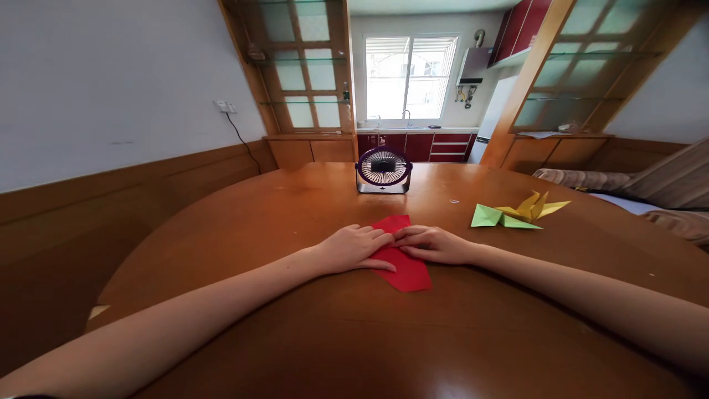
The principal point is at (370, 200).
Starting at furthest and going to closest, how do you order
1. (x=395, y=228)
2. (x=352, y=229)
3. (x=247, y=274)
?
(x=395, y=228)
(x=352, y=229)
(x=247, y=274)

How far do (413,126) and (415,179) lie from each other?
1.479 m

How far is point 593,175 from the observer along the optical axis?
133.2 centimetres

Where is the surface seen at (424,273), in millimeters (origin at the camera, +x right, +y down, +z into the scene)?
(80, 145, 263)

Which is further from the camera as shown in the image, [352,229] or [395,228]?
[395,228]

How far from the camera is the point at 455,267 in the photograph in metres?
0.271

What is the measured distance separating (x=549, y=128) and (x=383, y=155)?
7.718 feet

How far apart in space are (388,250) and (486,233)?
0.686ft

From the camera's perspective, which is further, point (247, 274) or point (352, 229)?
point (352, 229)

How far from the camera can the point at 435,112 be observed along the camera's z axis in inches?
126.80

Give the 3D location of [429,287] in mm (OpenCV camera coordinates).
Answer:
(80, 158, 243)

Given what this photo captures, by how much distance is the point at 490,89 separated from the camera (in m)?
2.914

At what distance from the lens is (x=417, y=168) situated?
4.508m

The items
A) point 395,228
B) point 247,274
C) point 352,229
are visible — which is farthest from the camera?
point 395,228

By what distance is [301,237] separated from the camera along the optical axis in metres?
0.354

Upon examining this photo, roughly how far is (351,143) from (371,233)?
1.615m

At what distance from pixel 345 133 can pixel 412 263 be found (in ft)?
5.950

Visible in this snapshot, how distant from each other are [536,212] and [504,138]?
1813 mm

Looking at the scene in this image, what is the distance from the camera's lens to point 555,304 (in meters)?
0.217

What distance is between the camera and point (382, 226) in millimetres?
389

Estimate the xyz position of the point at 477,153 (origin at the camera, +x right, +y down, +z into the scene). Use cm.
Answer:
(147.7, -87.1, 244.6)

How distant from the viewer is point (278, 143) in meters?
1.704
